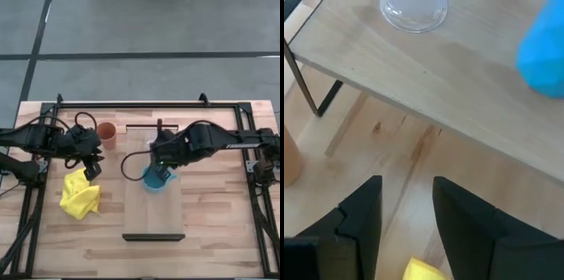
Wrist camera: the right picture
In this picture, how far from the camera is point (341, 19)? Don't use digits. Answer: two hundred twenty-nine millimetres
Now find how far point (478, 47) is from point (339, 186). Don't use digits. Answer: two hundred thirty-four millimetres
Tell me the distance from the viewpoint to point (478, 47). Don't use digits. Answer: two hundred forty-eight millimetres
